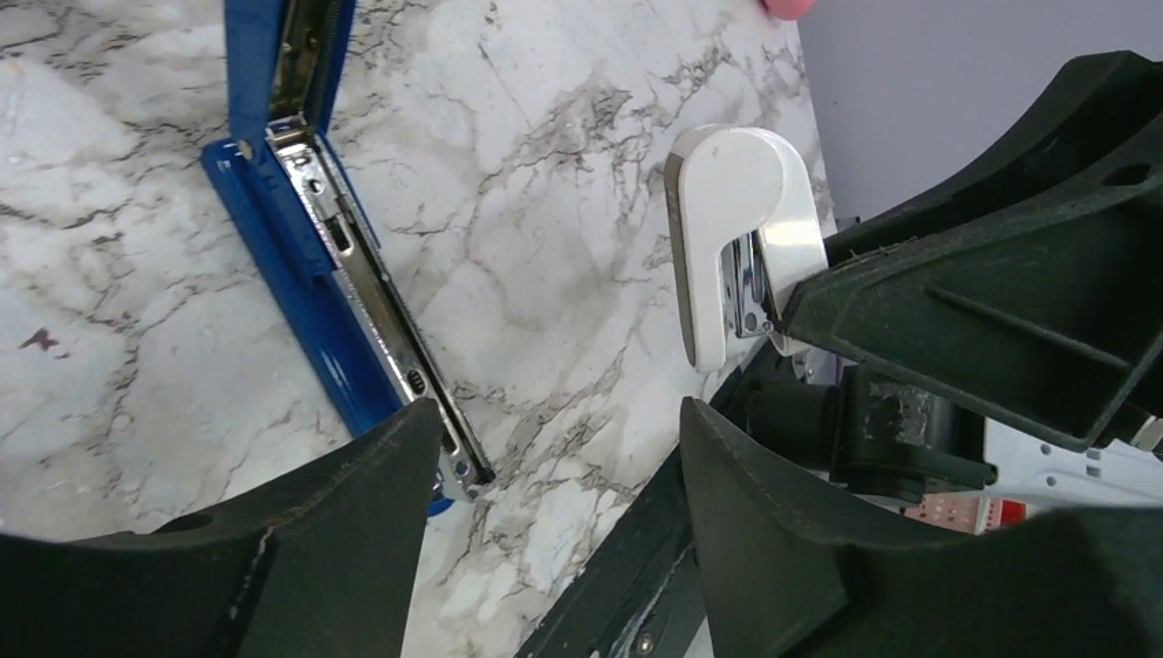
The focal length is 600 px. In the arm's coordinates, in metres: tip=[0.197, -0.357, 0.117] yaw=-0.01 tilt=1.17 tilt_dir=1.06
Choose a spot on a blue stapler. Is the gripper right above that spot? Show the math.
Blue stapler: at (280, 181)
Going straight down, the gripper lands at: (363, 401)
Gap right in the image: about -0.040 m
Gap up in the image: about 0.066 m
Image right, in the arm's axes = (cos(yaw), sin(yaw)) = (cos(-0.01), sin(-0.01)) = (1.000, -0.010)
Image up, in the arm's axes = (-sin(yaw), cos(yaw)) = (0.010, 1.000)
Move = gap right * image right + gap up * image up = -0.040 * (1.000, -0.010) + 0.066 * (0.010, 1.000) = (-0.039, 0.066) m
Target = tip + move = (0.197, -0.357) + (-0.039, 0.066) = (0.158, -0.291) m
Length of the move = sqrt((-0.039)^2 + 0.066^2) = 0.077 m
Lined up (within 0.02 m)? 0.077 >= 0.02, so no
